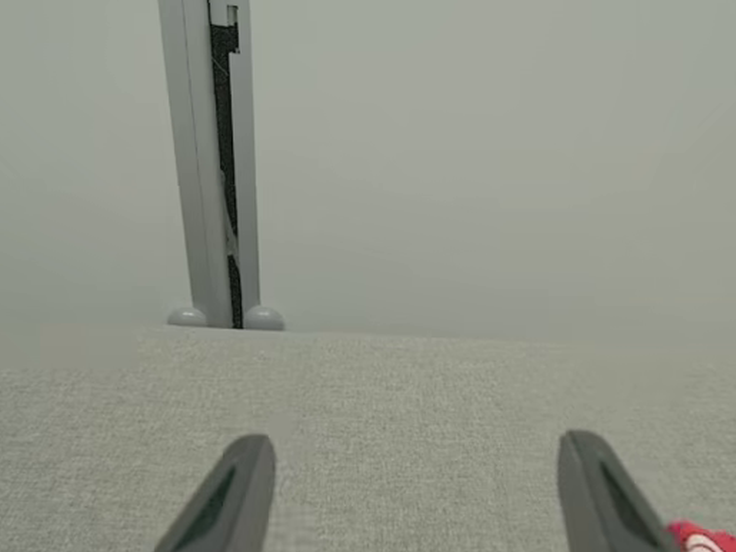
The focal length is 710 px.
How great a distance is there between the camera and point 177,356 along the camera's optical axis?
0.366 m

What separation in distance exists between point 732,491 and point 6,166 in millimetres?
618

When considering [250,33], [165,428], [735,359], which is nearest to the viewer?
[165,428]

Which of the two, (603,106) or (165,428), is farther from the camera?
(603,106)

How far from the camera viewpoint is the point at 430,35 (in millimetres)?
612

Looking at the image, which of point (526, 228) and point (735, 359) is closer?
point (735, 359)

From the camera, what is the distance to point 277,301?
0.710 metres

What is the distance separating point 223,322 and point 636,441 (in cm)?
48.1

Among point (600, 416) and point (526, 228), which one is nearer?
point (600, 416)

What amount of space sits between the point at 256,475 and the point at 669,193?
644 mm

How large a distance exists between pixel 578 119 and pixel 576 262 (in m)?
0.134

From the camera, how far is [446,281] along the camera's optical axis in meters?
0.696

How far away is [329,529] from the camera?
24.3 cm

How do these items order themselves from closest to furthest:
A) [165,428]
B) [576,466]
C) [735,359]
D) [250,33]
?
[576,466], [165,428], [735,359], [250,33]

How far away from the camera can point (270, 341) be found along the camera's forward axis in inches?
15.38

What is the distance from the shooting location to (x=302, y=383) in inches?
13.55

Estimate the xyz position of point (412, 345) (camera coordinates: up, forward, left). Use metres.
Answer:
(-0.040, 0.405, -0.025)

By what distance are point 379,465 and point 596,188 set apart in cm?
45.6

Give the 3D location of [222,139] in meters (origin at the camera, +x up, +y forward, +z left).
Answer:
(0.119, 0.662, 0.130)

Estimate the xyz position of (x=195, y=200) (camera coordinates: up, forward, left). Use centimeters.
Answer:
(6.6, 66.3, 15.6)

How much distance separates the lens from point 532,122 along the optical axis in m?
0.636

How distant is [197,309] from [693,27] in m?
0.508

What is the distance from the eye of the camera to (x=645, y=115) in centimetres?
63.3
